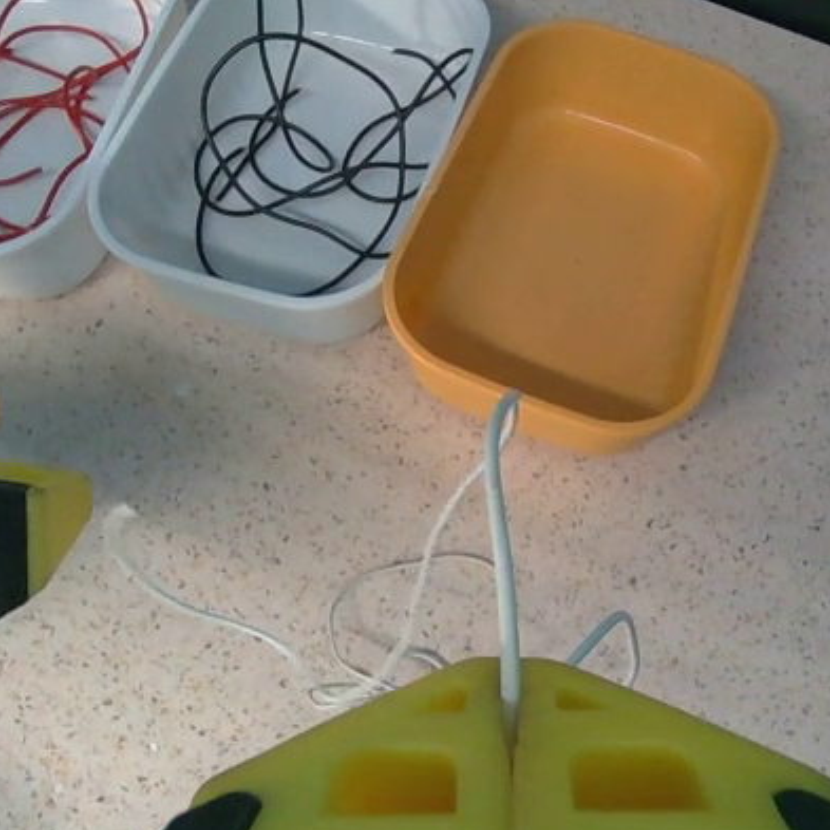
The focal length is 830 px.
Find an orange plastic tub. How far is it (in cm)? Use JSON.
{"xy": [575, 248], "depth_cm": 48.4}
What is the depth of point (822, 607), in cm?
40.9
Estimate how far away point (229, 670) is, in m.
0.378
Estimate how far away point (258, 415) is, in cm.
43.2
